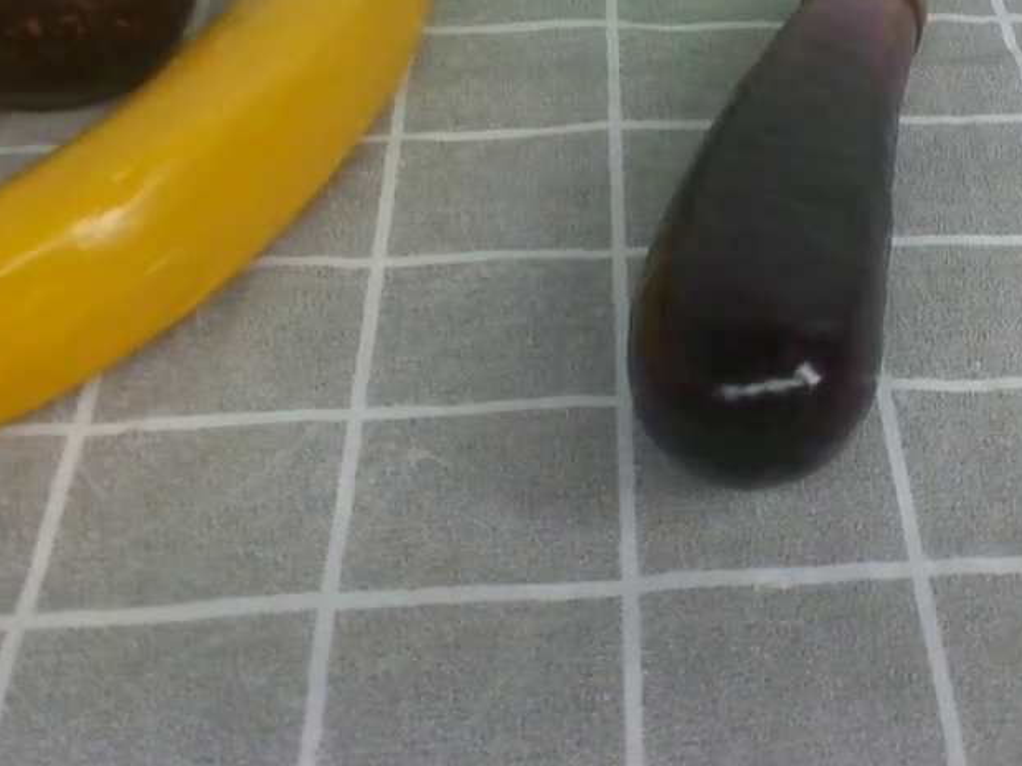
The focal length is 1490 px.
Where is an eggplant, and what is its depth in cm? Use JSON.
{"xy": [753, 347], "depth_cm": 23.2}
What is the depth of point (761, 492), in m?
0.261
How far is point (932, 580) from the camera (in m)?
0.249
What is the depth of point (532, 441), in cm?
26.8
